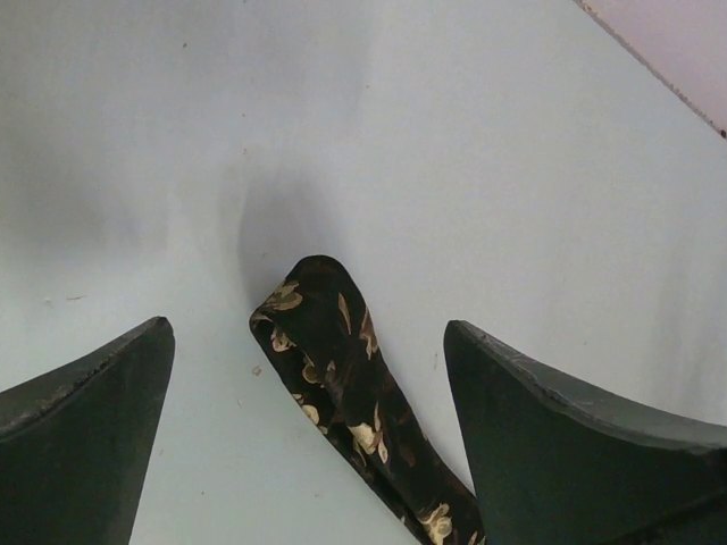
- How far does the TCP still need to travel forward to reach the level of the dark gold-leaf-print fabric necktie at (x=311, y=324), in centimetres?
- approx. 1.3 cm
